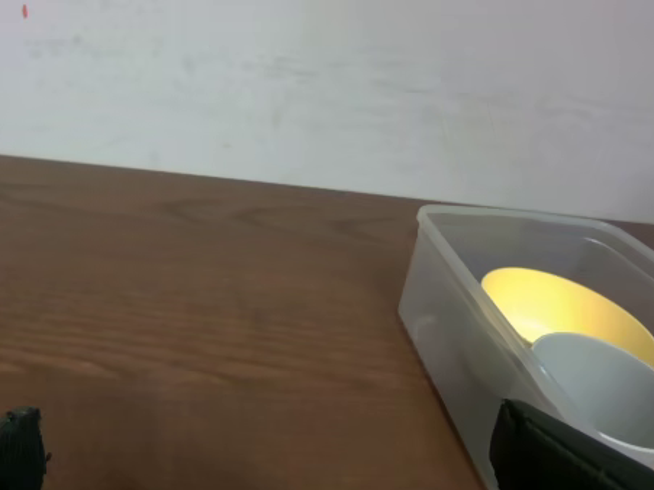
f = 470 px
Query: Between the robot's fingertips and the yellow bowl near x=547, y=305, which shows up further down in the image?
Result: the robot's fingertips
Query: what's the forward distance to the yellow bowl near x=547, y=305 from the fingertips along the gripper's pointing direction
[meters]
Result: 0.244
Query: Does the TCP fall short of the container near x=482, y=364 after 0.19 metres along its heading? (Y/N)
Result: N
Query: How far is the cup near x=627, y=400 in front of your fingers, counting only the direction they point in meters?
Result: 0.125
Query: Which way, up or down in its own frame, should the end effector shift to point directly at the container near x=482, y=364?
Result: down
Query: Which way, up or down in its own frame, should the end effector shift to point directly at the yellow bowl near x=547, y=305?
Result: down
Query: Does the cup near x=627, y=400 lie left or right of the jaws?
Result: right
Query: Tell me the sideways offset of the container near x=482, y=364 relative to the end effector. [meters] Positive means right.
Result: +0.133
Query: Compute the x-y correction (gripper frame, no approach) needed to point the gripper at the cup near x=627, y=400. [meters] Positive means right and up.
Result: [+0.202, -0.108]
